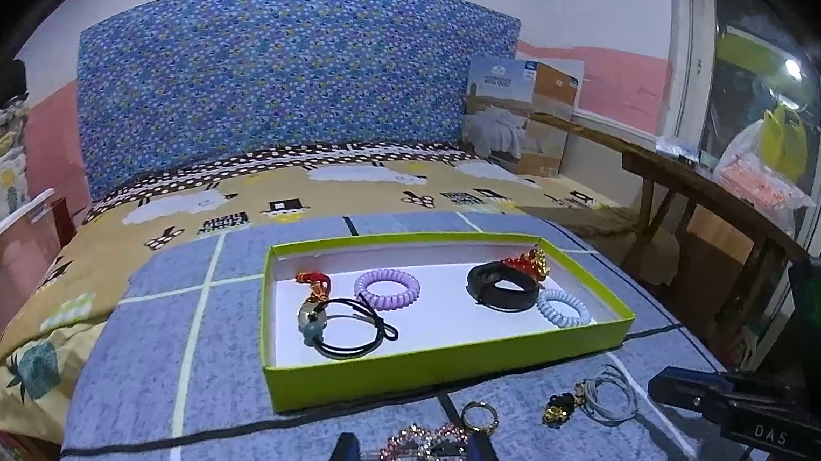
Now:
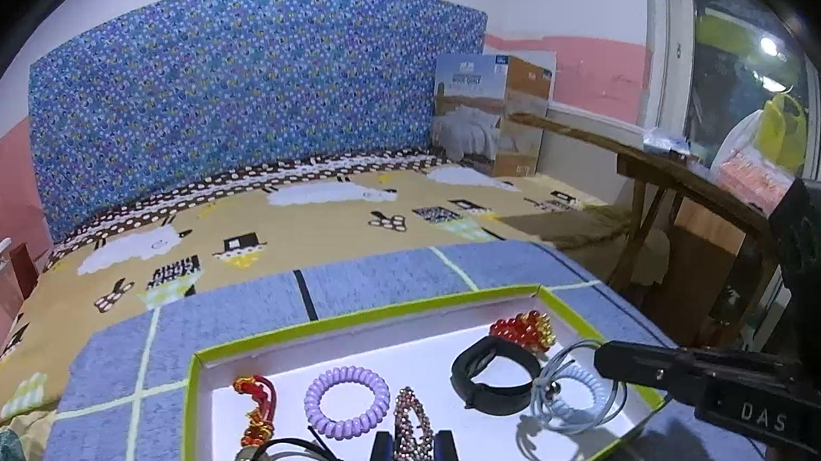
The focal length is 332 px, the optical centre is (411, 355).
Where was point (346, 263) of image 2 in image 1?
[386, 215]
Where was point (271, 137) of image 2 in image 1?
[311, 121]
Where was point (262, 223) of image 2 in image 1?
[304, 192]
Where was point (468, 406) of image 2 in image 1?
[478, 303]
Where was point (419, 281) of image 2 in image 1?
[445, 231]
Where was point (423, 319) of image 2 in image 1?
[447, 247]
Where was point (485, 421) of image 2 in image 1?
[492, 314]
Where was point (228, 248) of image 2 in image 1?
[274, 209]
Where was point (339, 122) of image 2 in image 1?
[376, 113]
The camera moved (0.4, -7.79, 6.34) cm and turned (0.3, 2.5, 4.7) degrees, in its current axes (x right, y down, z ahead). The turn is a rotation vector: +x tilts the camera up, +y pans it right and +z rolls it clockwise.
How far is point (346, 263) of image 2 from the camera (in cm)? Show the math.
In image 1: (386, 215)
Lens distortion: too large to triangulate
Depth by eye: about 33.8 cm
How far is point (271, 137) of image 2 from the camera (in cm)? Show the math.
In image 1: (311, 121)
Lens distortion: too large to triangulate
Depth by eye: about 95.5 cm
